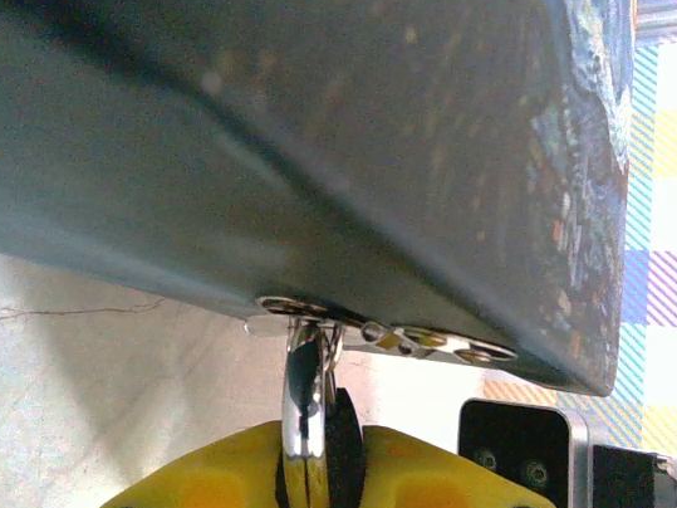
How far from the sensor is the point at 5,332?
0.274 feet

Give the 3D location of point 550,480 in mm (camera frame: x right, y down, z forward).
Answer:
(65, 69, 150)

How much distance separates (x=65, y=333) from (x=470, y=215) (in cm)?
8.0

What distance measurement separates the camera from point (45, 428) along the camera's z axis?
0.091 m

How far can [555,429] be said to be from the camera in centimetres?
15.5

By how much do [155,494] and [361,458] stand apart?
30 millimetres

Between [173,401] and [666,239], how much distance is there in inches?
24.68

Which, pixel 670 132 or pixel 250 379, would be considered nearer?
pixel 250 379

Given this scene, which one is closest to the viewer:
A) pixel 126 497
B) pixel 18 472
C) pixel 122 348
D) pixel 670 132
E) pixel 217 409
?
pixel 126 497

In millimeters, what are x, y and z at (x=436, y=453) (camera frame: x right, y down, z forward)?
(15, 31, 76)

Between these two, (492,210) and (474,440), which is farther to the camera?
(474,440)

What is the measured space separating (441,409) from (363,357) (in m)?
0.181

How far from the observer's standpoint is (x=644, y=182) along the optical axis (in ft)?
1.988

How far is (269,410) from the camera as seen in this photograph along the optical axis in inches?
6.38

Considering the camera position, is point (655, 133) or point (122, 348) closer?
point (122, 348)

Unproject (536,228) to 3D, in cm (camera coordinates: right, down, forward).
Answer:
(2.9, -0.4, 7.4)

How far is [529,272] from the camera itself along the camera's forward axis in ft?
0.238

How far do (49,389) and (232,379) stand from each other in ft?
0.193

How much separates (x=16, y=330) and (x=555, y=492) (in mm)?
149

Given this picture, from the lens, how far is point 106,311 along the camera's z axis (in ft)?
0.336

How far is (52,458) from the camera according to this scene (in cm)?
9.2

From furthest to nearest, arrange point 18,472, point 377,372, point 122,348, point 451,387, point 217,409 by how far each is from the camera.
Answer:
1. point 451,387
2. point 377,372
3. point 217,409
4. point 122,348
5. point 18,472

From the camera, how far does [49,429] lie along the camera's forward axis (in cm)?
9.2
